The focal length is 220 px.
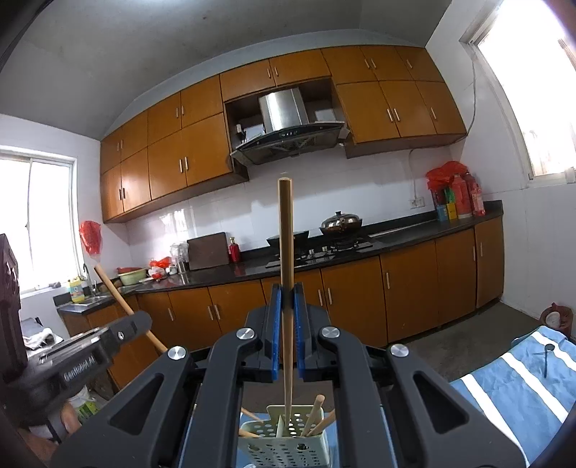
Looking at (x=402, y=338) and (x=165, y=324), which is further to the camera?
(x=165, y=324)

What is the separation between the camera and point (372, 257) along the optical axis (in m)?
1.277

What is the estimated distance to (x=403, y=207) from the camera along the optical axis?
5.793ft

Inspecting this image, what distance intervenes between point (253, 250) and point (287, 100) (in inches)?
51.03

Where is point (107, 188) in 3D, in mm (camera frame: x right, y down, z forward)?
(-1888, -471, 1726)

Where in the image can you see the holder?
[284, 442]

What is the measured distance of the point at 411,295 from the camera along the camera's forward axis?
125.7 cm

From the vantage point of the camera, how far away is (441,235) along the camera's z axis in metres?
1.210

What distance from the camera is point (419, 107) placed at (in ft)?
4.444

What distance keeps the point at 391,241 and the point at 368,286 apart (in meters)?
0.349

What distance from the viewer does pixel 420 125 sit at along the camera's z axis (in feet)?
4.490

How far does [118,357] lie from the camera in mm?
1088

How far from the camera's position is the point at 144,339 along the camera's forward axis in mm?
1449

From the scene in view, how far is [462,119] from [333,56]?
1.253 m

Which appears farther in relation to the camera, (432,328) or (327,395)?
(432,328)

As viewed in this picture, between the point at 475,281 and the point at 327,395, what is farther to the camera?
the point at 475,281

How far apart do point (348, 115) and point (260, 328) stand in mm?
1695

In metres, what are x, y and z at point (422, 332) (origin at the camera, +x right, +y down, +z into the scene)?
(1.012, 0.744, 1.326)
